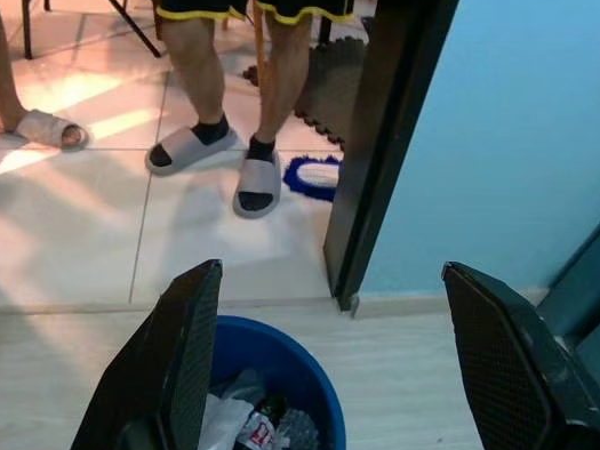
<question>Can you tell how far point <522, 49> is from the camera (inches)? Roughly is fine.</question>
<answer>22 inches</answer>
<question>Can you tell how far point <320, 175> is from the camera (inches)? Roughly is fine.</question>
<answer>47 inches</answer>
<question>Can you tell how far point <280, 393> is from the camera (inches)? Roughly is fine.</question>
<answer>26 inches</answer>
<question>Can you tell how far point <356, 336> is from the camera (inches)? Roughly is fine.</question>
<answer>36 inches</answer>
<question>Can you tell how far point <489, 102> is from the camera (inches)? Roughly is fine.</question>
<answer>24 inches</answer>
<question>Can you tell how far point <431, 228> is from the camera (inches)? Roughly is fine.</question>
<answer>31 inches</answer>
